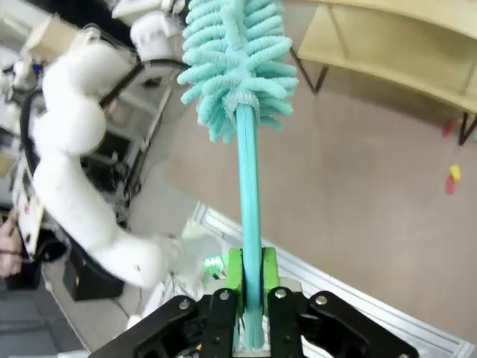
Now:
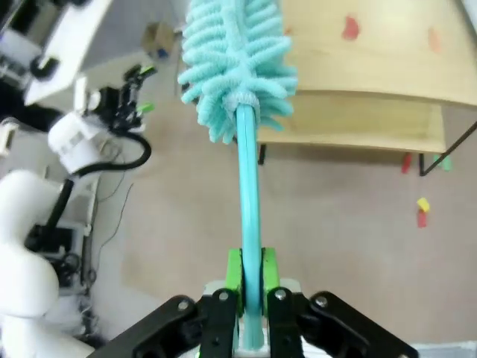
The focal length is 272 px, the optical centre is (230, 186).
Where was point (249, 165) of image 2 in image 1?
moved
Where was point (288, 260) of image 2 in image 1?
[318, 184]
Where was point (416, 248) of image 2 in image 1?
[438, 211]
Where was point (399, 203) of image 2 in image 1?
[433, 161]
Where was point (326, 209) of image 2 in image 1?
[365, 146]
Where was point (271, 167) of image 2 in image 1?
[326, 98]
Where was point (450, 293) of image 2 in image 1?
[459, 271]
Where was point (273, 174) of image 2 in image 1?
[325, 105]
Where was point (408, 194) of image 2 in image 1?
[444, 156]
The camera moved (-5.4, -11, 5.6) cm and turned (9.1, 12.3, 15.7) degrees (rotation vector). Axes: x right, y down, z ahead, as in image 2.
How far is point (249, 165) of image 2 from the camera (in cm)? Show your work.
Same point in image 1: it moved, so can't triangulate
Depth by eye ≈ 13.8 cm
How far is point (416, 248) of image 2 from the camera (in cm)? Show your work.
Same point in image 1: (438, 211)
Lens distortion: too large to triangulate
Depth by eye ≈ 47.6 cm
